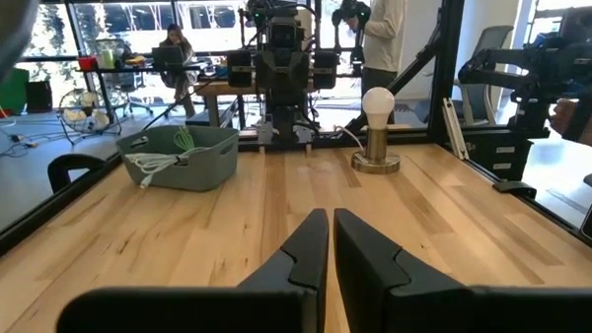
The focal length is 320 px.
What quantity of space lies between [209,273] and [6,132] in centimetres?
485.1

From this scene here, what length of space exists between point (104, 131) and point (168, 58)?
119.4 centimetres

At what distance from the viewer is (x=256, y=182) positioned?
583 millimetres

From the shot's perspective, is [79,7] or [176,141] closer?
[176,141]

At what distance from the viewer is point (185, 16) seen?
403.2cm

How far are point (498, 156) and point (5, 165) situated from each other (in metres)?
4.013

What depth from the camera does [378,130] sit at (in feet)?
1.966

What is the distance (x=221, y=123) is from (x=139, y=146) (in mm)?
1570

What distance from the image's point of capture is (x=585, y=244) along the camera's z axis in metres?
0.376

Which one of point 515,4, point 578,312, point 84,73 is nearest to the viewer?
point 578,312

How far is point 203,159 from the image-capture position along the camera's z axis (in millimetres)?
523

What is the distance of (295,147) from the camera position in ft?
2.438

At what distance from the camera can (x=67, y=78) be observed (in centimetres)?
415.8

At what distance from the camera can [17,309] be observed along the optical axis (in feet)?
1.045

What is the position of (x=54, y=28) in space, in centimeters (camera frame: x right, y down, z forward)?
(-303.3, -174.3, 405.2)

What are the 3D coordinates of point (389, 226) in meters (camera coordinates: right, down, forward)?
(0.127, 0.082, 0.433)

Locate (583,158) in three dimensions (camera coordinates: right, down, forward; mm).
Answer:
(2639, -77, 2852)

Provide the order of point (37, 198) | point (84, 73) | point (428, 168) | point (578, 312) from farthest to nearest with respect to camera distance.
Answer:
point (84, 73) > point (37, 198) > point (428, 168) > point (578, 312)

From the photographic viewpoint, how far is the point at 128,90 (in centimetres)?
394.3

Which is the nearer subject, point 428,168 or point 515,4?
point 428,168

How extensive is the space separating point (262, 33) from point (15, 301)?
1.616 ft

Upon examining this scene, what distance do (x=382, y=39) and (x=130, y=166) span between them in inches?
72.93

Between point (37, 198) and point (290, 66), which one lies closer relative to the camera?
point (290, 66)
